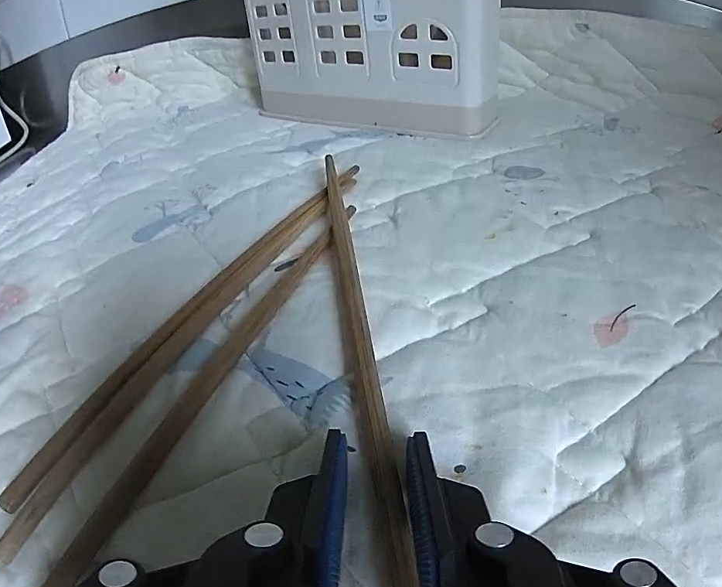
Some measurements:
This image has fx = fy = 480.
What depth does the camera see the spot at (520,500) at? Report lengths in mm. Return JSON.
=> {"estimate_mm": 113}
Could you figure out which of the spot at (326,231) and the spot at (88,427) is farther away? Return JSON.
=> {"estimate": "spot at (326,231)"}
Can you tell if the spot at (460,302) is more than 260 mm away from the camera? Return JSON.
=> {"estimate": false}
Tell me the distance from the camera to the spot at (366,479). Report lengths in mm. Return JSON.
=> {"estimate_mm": 124}
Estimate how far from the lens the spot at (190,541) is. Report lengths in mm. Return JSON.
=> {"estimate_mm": 112}
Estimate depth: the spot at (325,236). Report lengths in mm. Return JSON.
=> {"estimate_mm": 216}
